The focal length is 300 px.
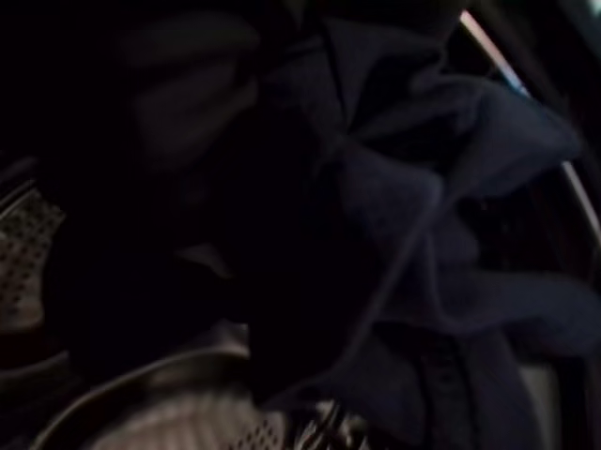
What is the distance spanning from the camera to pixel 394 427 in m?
0.070

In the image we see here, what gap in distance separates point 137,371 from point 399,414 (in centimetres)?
19.7

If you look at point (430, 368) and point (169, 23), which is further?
point (430, 368)

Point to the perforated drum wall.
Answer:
(28, 254)

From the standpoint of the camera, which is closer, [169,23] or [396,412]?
[169,23]

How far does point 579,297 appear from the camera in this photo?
7.3 centimetres

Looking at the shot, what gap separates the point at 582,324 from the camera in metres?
0.072

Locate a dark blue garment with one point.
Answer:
(441, 235)

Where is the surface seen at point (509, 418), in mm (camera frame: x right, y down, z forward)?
(50, 41, 67)

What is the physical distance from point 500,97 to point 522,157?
0.048 feet

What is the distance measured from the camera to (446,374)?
7.0 cm

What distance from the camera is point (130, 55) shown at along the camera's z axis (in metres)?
0.050

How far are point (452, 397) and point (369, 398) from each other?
0.019m

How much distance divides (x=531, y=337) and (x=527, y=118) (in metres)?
0.052

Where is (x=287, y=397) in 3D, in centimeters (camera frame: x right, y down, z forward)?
(0.0, 3.7, 7.0)

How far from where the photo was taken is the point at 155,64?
5.2cm

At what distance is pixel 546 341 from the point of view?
0.238ft

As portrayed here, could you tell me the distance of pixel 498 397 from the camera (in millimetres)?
67
